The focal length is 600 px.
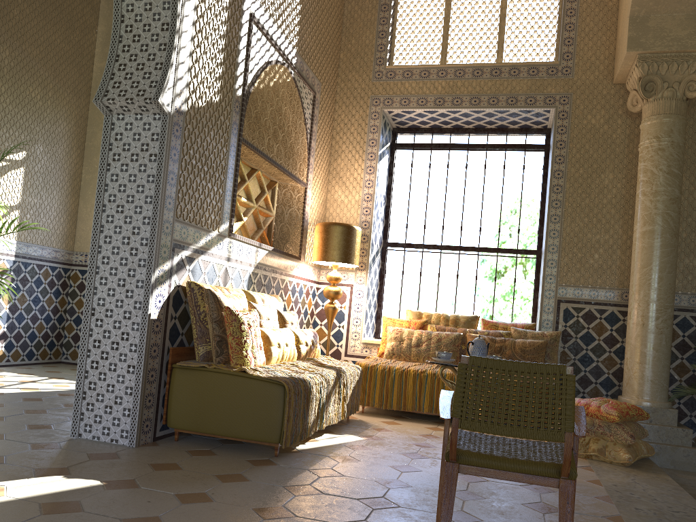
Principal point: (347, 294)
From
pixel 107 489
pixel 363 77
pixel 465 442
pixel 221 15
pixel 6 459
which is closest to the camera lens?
pixel 465 442

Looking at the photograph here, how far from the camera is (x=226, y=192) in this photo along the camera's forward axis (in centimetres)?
688

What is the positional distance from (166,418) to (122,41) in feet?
12.0

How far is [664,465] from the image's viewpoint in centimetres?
769

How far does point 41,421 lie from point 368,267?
5.56 meters

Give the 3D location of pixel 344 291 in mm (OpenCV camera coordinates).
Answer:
(-52, -46, 10266)

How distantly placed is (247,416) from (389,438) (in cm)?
210

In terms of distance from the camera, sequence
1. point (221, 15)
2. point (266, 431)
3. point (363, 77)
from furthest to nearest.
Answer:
point (363, 77) > point (221, 15) > point (266, 431)

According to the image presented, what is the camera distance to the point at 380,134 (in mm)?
10313

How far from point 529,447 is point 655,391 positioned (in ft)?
17.4

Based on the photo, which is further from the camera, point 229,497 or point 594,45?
point 594,45

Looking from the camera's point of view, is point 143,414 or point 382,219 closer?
point 143,414

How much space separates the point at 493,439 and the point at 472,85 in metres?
7.52

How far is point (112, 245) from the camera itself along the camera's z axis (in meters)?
5.69

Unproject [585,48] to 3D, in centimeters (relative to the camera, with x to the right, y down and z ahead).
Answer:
(375, -388, 950)

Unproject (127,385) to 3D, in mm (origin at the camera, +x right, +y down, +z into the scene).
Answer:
(-2035, 834, 5553)

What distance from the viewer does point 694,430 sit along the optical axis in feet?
28.8

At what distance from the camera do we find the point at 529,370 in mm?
3285

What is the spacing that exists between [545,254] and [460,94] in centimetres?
299

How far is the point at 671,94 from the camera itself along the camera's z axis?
8289 mm

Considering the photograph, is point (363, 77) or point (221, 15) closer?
point (221, 15)

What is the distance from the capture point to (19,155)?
33.8ft

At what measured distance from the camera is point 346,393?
7.45 metres
